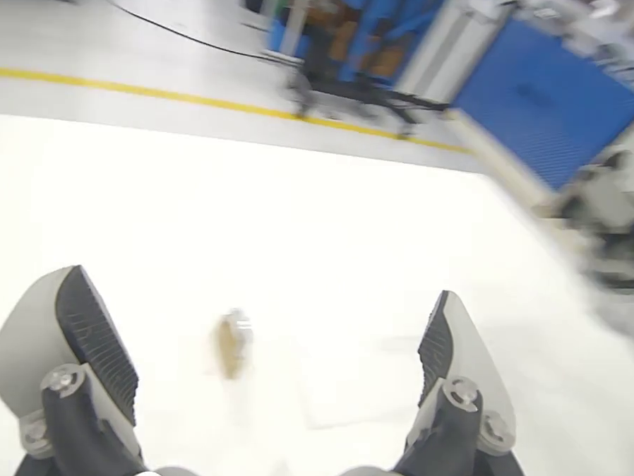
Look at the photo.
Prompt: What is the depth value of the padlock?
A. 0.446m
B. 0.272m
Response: B. 0.272m

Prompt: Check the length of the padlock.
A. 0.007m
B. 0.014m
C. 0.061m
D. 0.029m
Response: C. 0.061m

